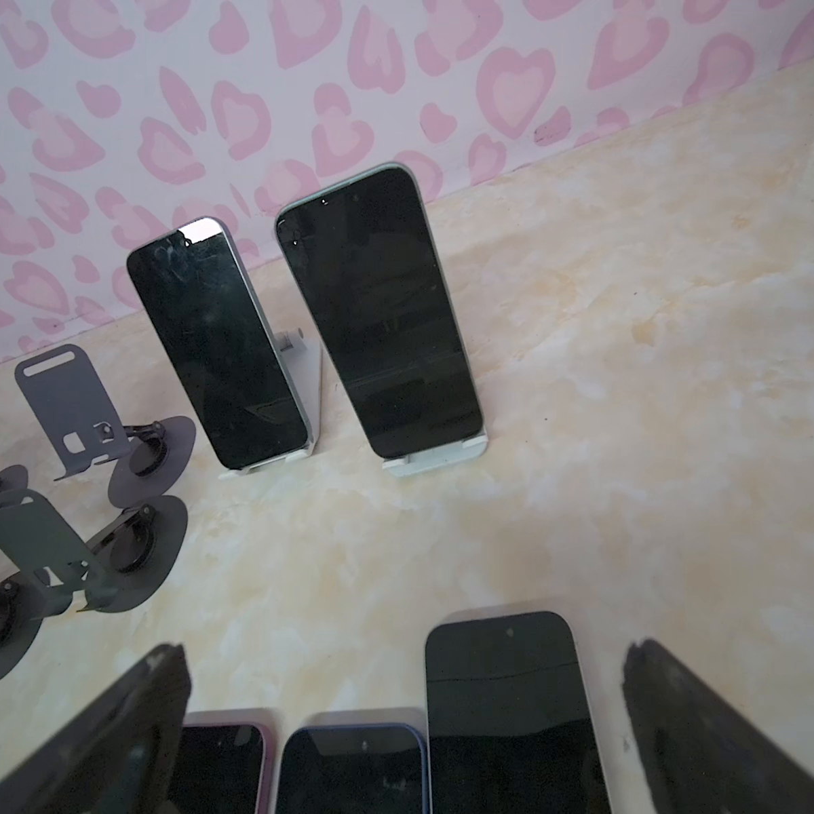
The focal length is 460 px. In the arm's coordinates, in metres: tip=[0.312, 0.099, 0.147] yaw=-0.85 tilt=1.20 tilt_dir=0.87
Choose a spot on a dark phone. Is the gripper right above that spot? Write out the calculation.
Dark phone: at (511, 736)
Going straight down, the gripper lands at: (513, 748)
Offset right in the image ≈ 0.000 m
Offset up in the image ≈ 0.004 m
Image right, in the arm's axes = (cos(yaw), sin(yaw)) = (cos(-0.85), sin(-0.85)) = (0.660, -0.751)
Image up, in the arm's axes = (-sin(yaw), cos(yaw)) = (0.751, 0.660)
Move = offset right * image right + offset up * image up = 0.000 * (0.660, -0.751) + 0.004 * (0.751, 0.660) = (0.003, 0.003) m
Goal = tip + move = (0.312, 0.099) + (0.003, 0.003) = (0.315, 0.102) m
Length of the move = sqrt(0.003^2 + 0.003^2) = 0.004 m
Lined up (within 0.02 m)? 0.004 < 0.02, so yes
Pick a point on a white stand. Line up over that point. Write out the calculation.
White stand: at (462, 450)
Going straight down, the gripper lands at: (513, 748)
Offset right in the image ≈ -0.009 m
Offset up in the image ≈ 0.140 m
Image right, in the arm's axes = (cos(yaw), sin(yaw)) = (cos(-0.85), sin(-0.85)) = (0.660, -0.751)
Image up, in the arm's axes = (-sin(yaw), cos(yaw)) = (0.751, 0.660)
Move = offset right * image right + offset up * image up = -0.009 * (0.660, -0.751) + 0.140 * (0.751, 0.660) = (0.099, 0.099) m
Goal = tip + move = (0.312, 0.099) + (0.099, 0.099) = (0.411, 0.198) m
Length of the move = sqrt(0.099^2 + 0.099^2) = 0.140 m
Lined up before moving (within 0.02 m)? 0.140 >= 0.02, so no
